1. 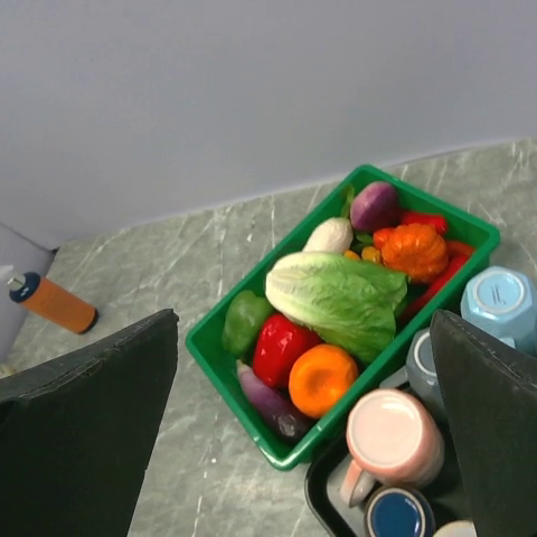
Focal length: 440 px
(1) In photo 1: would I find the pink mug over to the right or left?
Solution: right
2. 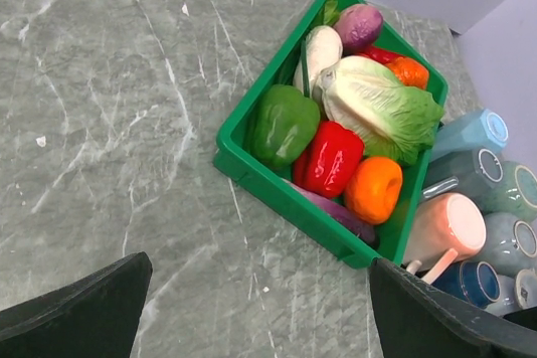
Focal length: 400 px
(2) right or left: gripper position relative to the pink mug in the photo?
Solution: left
